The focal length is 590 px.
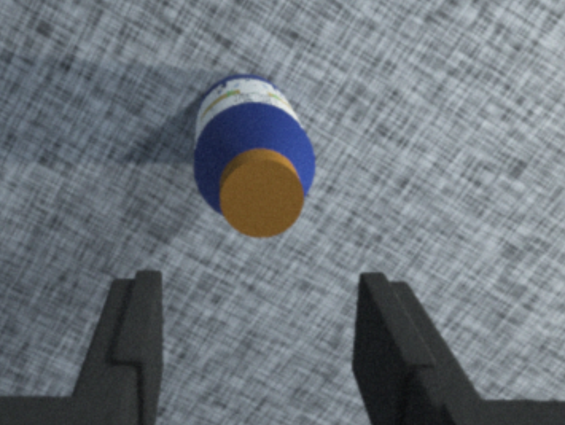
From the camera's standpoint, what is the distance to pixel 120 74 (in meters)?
0.300

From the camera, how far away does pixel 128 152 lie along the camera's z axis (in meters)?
0.317

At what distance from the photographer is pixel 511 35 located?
31.8 cm

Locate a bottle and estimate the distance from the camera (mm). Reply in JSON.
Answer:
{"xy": [252, 156], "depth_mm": 210}

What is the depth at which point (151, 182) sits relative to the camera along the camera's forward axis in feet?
1.067

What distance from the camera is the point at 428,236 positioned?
1.177 feet

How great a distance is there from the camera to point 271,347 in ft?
1.235

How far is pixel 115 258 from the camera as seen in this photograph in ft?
1.118
